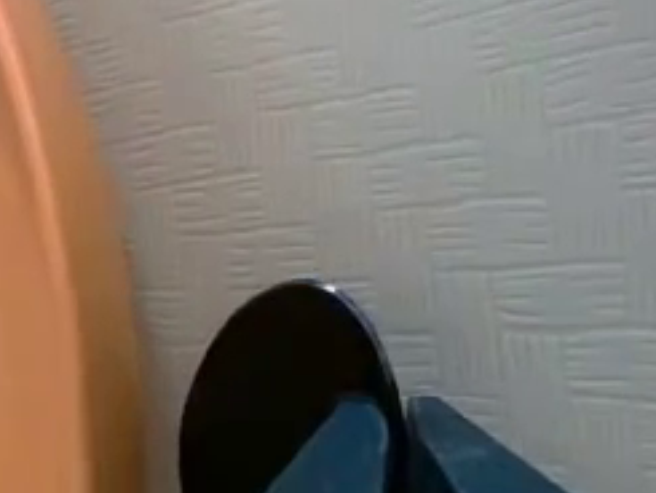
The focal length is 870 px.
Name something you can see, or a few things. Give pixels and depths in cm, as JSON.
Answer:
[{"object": "dark spoon", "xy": [277, 421], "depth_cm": 11.8}]

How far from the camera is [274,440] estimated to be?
0.118m

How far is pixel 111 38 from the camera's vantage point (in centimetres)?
14.4

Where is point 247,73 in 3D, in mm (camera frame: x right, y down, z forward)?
(-12, -25, 131)

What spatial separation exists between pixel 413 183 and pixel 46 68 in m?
0.050

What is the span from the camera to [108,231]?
116mm

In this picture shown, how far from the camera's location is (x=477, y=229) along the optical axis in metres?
0.113

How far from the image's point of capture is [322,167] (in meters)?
0.125

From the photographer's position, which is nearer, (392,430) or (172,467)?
(392,430)

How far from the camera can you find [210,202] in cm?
13.4

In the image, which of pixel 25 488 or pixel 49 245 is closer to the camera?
pixel 49 245

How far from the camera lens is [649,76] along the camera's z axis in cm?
10.2

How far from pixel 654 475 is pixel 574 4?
57mm

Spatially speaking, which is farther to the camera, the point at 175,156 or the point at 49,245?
the point at 175,156

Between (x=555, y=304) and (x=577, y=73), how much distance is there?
2.8cm

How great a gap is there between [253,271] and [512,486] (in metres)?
0.062

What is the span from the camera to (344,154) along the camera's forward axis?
12.3 centimetres

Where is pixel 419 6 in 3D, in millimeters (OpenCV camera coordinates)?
(12, -31, 117)
